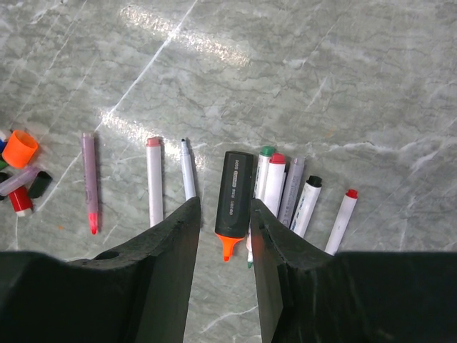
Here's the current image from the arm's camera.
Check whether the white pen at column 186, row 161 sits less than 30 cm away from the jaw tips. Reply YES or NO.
YES
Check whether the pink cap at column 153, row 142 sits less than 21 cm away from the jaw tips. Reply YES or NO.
YES
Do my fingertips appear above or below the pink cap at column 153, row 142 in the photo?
below
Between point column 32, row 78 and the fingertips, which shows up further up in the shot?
point column 32, row 78
